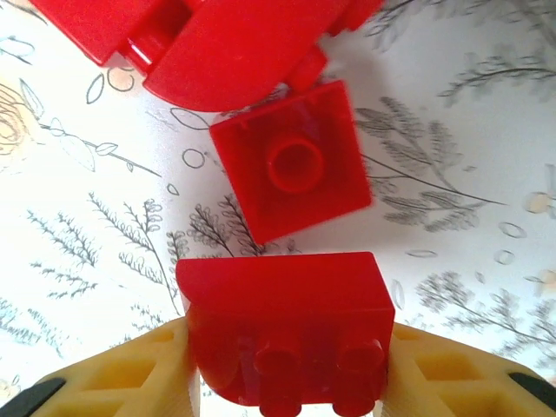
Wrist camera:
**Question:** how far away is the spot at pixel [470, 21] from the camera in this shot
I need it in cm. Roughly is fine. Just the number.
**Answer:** 9

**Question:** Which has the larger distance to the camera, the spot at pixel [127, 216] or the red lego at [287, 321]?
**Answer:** spot at pixel [127, 216]

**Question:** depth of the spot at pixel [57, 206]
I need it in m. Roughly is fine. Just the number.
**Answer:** 0.10

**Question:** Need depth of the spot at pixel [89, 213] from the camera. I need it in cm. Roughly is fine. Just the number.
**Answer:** 10

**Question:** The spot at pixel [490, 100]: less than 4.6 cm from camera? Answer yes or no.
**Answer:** no

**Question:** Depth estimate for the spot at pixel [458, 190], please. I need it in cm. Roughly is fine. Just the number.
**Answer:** 11

